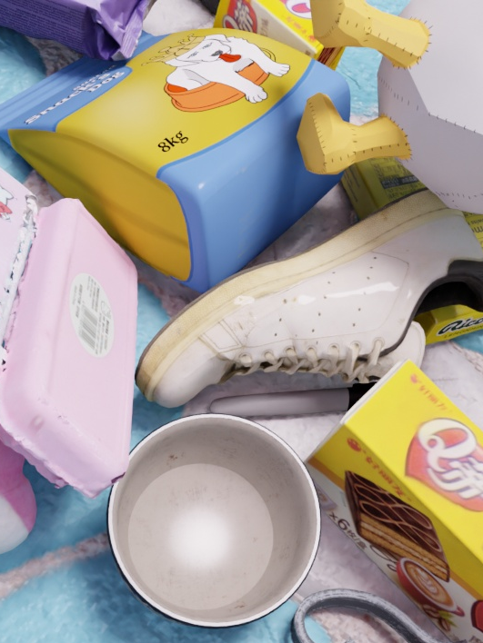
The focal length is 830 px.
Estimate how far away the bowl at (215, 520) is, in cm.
46.9
